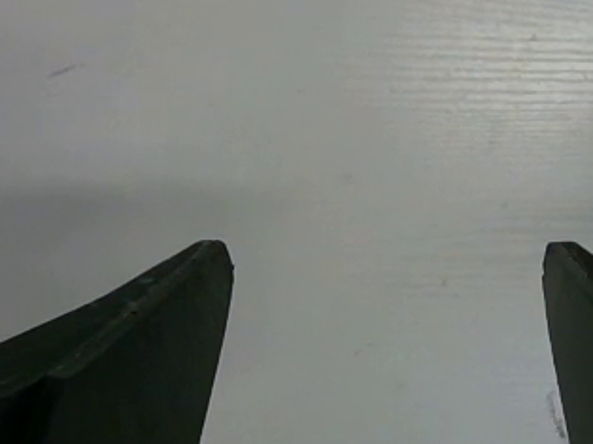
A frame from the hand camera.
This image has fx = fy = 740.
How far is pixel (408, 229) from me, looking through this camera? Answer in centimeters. 30.7 cm
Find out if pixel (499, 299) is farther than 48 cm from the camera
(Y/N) N
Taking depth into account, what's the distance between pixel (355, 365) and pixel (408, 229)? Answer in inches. 2.4 in
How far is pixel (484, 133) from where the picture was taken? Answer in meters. 0.301 m
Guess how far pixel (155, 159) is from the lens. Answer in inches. 11.8 in
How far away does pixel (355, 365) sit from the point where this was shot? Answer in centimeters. 31.7 cm
